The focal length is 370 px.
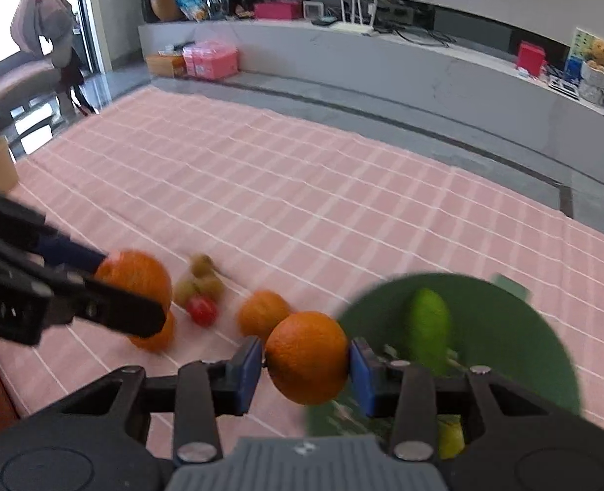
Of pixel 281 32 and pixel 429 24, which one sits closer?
pixel 429 24

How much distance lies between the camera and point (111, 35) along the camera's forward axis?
223.2 centimetres

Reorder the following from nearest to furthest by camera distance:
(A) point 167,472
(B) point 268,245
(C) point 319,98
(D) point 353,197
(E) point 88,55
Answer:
1. (A) point 167,472
2. (B) point 268,245
3. (D) point 353,197
4. (C) point 319,98
5. (E) point 88,55

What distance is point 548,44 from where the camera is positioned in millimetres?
1230

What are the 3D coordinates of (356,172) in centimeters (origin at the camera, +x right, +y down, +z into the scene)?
(7.5, -10.2, 50.3)

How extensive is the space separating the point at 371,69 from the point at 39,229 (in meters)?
1.716

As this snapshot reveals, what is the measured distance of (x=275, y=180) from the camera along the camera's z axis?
49.4 centimetres

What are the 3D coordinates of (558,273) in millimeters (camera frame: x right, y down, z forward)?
(311, 30, 367)

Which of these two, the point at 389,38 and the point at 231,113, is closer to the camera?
the point at 231,113

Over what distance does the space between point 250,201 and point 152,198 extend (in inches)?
5.47

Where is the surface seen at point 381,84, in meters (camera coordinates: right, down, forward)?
(0.375, -0.764, 1.606)

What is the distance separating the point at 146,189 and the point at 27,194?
0.253m

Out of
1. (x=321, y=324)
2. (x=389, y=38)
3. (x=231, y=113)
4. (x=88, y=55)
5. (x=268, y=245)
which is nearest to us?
(x=321, y=324)

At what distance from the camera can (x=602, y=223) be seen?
104.0 centimetres

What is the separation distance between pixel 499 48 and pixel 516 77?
31.9 centimetres

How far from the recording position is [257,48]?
183.2 cm

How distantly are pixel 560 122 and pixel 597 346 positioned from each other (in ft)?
4.438

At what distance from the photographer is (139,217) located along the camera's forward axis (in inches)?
17.44

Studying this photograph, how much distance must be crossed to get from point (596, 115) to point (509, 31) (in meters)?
0.572

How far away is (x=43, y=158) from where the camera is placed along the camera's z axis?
0.587 m

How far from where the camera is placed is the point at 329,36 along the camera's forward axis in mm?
1573

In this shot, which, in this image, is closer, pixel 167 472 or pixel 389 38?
pixel 167 472

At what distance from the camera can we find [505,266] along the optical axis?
37.6 cm
